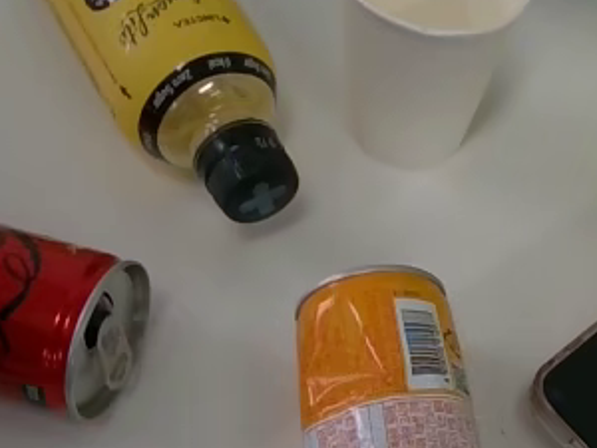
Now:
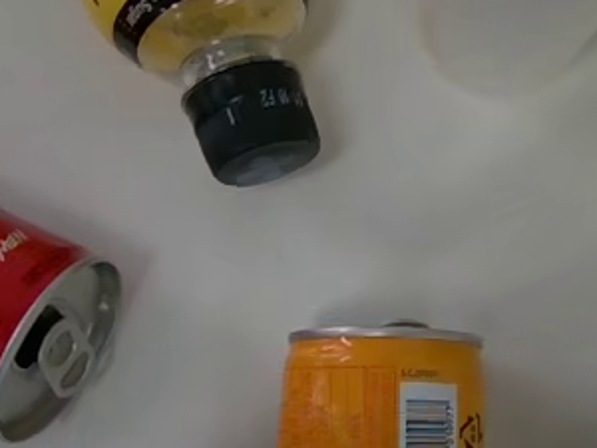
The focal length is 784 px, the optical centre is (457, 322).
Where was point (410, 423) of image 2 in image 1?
[407, 325]
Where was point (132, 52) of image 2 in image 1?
[153, 132]
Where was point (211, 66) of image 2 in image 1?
[214, 130]
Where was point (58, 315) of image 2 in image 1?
[108, 310]
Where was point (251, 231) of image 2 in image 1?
[245, 272]
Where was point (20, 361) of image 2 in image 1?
[86, 339]
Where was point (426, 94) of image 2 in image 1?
[364, 171]
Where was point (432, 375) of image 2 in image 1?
[416, 294]
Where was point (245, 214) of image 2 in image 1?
[238, 260]
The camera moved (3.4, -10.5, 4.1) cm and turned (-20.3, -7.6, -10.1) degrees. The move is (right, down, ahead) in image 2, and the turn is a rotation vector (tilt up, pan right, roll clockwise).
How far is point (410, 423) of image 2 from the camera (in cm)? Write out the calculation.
Same point in image 1: (407, 325)
Lens distortion: small
Without the rotation = (407, 325) rotated by (20.3, 7.6, 10.1) degrees = (538, 36)
Shift in y = 36 - 423 = -387 px
Pixels from centre = 36 - 322 = -286 px
Depth = (focal length * move down - pixels from centre * move ahead) / shift = (784 * (-10.5) - (-286) * 4.1) / (-387) = (-8232 - (-1172.6)) / (-387) = -7059.4 / (-387) = 18.2 cm
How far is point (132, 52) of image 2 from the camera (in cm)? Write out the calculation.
Same point in image 1: (153, 132)
Lens distortion: small
Without the rotation = (153, 132) rotated by (20.3, 7.6, 10.1) degrees = (294, -240)
Shift in y = -240 - 52 = -292 px
Pixels from centre = -240 - 322 = -562 px
Depth = (focal length * move down - pixels from centre * move ahead) / shift = (784 * (-10.5) - (-562) * 4.1) / (-292) = (-8232 - (-2304.2)) / (-292) = -5927.8 / (-292) = 20.3 cm
